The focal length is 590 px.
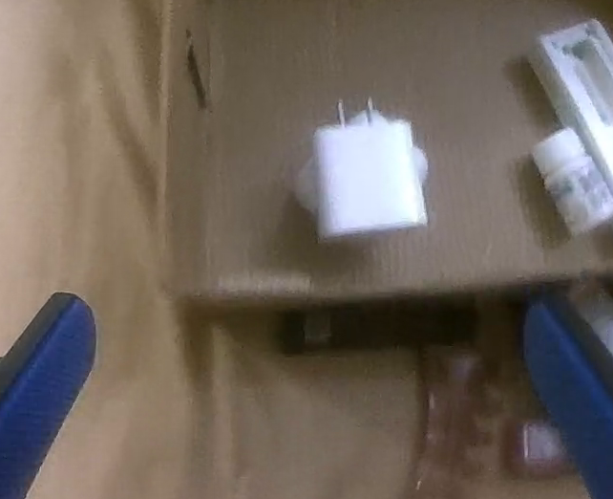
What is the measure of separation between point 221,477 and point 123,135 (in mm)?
160

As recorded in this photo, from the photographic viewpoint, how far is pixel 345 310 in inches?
9.53

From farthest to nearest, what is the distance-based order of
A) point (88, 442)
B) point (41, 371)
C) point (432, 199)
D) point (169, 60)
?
point (432, 199)
point (88, 442)
point (169, 60)
point (41, 371)

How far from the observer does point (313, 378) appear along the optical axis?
9.71 inches

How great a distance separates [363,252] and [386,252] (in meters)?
0.010

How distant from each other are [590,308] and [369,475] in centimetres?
11.4

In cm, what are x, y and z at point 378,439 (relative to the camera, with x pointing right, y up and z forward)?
(3.0, -8.2, 24.2)

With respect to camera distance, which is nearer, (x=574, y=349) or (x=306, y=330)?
(x=574, y=349)

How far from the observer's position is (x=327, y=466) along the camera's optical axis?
23.8cm

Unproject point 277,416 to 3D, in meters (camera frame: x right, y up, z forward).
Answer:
(-0.012, -0.071, 0.242)

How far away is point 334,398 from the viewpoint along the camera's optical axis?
9.64 inches

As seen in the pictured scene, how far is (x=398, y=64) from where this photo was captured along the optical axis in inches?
11.05

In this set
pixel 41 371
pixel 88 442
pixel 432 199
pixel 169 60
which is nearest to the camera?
pixel 41 371

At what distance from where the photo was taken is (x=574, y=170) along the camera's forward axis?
25.1 cm

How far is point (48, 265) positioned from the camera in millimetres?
249

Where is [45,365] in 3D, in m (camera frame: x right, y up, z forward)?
(-0.045, -0.022, 0.096)

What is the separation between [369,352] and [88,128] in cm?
16.5

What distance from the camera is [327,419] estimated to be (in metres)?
0.243

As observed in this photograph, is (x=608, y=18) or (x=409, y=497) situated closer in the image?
(x=409, y=497)

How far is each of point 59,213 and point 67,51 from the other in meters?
0.087

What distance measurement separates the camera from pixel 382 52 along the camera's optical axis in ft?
0.924

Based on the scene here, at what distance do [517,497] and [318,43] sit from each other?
9.36 inches

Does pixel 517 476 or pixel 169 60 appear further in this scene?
pixel 517 476
